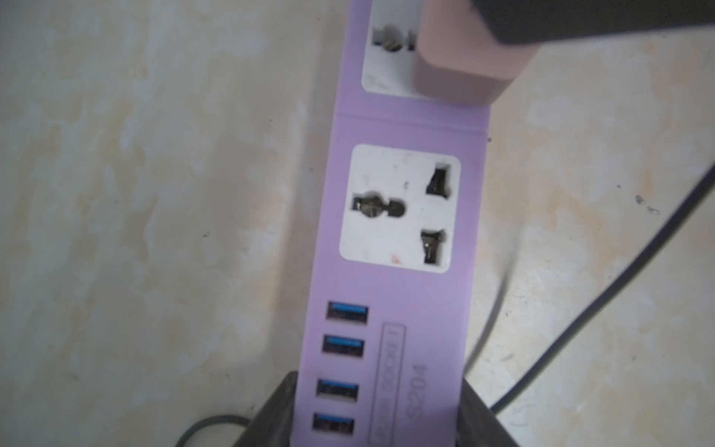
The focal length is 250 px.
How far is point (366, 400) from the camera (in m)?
0.069
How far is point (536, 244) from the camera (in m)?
0.098
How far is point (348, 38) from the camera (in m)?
0.074
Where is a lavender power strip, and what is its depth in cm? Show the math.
Pixel: (391, 286)
Opposite edges: (319, 222), (476, 239)
Size in pixels = √((476 - 319)² + (239 - 222)²) = 158 px
Actual size ≈ 4.3 cm
Distance from the camera = focal length · actual size / size in pixels = 250 · 4.3 / 158 = 6.8 cm
